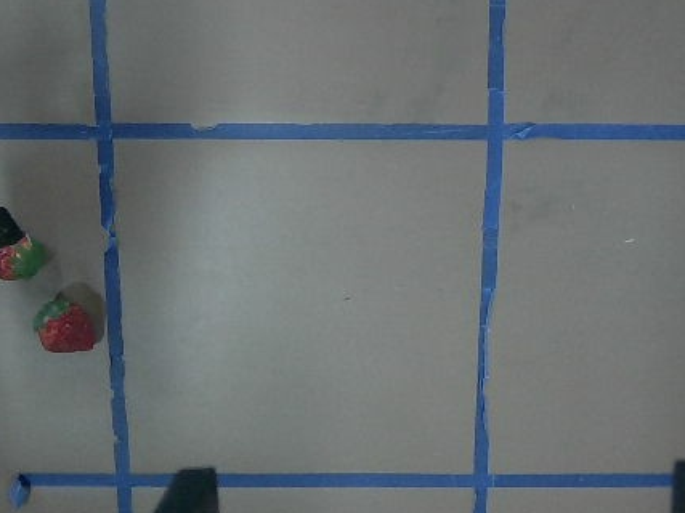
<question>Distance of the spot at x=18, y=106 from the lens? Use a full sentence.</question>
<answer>Along the camera's viewing axis, the spot at x=18, y=106 is 46.8 centimetres out.</answer>
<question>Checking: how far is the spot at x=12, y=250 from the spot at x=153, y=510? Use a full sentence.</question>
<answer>The distance of the spot at x=12, y=250 from the spot at x=153, y=510 is about 20.2 centimetres.</answer>
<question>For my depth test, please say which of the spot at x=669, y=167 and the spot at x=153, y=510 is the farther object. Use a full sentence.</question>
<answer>Between the spot at x=669, y=167 and the spot at x=153, y=510, the more distant from the lens is the spot at x=153, y=510.</answer>
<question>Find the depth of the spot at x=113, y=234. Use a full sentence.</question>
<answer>From where the picture was taken, the spot at x=113, y=234 is about 48.4 centimetres away.</answer>
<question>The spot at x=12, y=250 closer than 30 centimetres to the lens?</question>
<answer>No.</answer>
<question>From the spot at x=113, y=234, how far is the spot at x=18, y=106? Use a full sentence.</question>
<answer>The actual distance between the spot at x=113, y=234 and the spot at x=18, y=106 is close to 9.7 centimetres.</answer>
